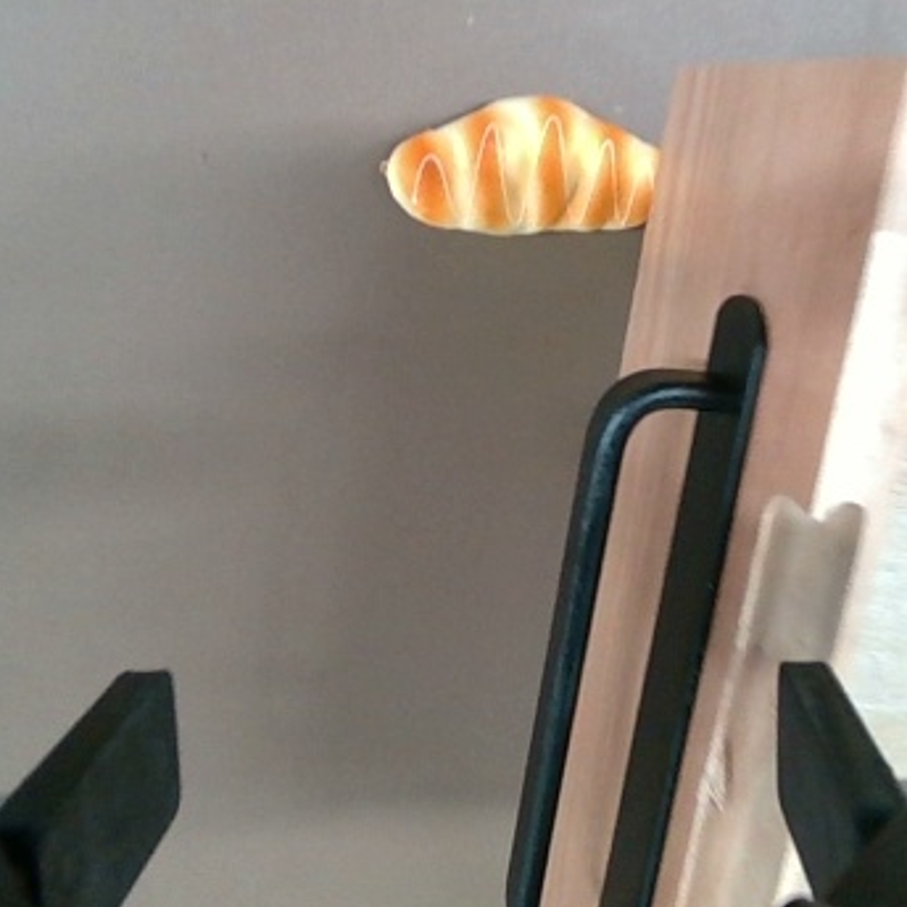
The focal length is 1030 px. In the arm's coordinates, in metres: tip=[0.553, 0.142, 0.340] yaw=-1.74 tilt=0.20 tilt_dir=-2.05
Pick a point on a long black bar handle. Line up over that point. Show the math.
Long black bar handle: pixel (715, 391)
Where the gripper would land: (381, 262)
Offset right in the picture ~ 0.067 m
Offset up in the picture ~ 0.014 m, ignoring height (the point only appears below the landing spot because of the viewpoint)
Picture right, in the arm's axes = (cos(yaw), sin(yaw)) = (cos(-1.74), sin(-1.74)) = (-0.168, -0.986)
Picture up, in the arm's axes = (-sin(yaw), cos(yaw)) = (0.986, -0.168)
Move = offset right * picture right + offset up * picture up = 0.067 * (-0.168, -0.986) + 0.014 * (0.986, -0.168) = (0.003, -0.068) m
Goal = tip + move = (0.553, 0.142) + (0.003, -0.068) = (0.556, 0.074) m
Distance to move = sqrt(0.003**2 + (-0.068)**2) = 0.068 m
Already lined up (within 0.02 m)? 0.068 >= 0.02, so no
